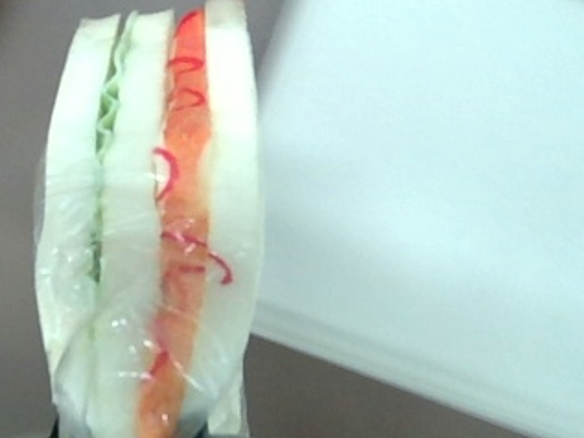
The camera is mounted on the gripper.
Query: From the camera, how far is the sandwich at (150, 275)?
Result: 135 mm
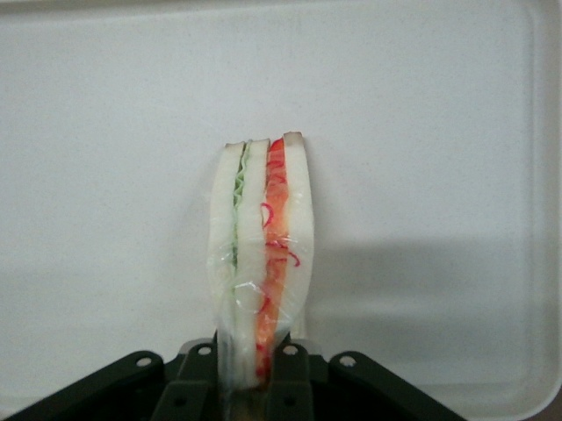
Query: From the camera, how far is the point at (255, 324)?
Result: 126 mm
